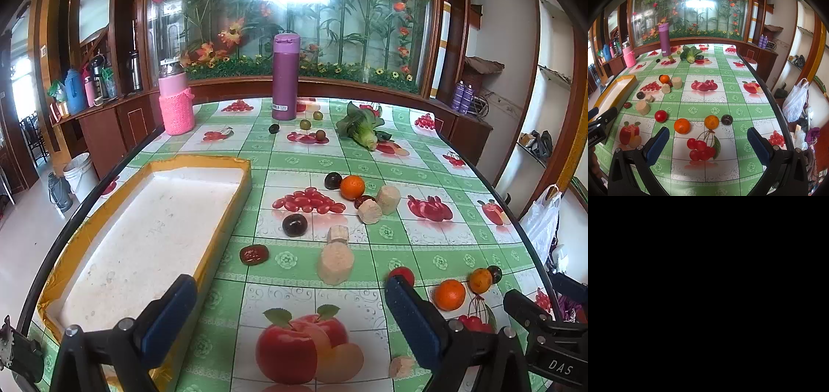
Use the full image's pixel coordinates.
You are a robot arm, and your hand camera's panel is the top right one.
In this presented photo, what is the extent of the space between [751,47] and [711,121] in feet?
4.550

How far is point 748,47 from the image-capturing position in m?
1.129

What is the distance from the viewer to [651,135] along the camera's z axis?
17.7cm

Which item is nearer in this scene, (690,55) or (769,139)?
(769,139)

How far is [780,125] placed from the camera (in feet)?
0.680

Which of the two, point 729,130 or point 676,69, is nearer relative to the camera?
point 729,130

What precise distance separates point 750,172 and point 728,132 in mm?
109

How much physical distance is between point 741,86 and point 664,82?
267 millimetres

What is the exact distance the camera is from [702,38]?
3.427 feet

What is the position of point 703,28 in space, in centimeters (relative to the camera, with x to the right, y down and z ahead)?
(-6.3, -102.1, 101.3)

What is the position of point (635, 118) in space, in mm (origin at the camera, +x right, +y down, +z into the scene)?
(-206, 52, 200)

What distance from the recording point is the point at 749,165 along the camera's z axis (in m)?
0.145

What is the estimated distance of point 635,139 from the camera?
0.530 feet

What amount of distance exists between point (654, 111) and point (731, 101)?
0.732ft

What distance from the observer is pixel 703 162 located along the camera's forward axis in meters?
0.151

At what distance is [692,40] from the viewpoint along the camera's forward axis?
3.468 ft

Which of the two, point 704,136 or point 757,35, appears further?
point 757,35
